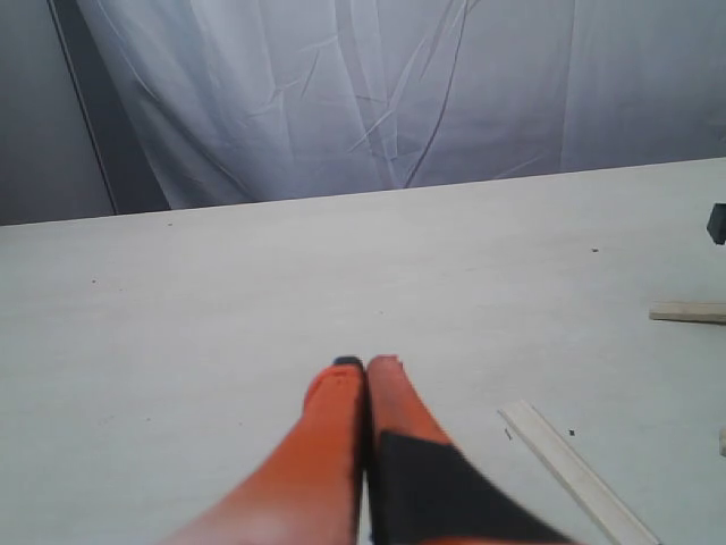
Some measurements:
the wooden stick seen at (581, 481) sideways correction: Right 12.3 cm
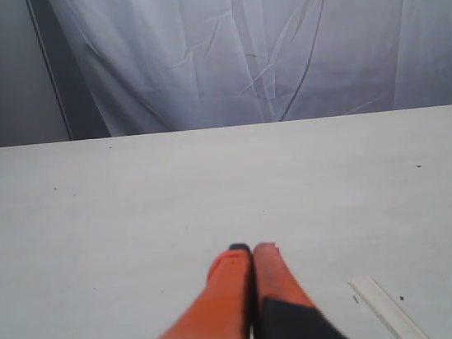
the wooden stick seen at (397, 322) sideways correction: Right 11.8 cm
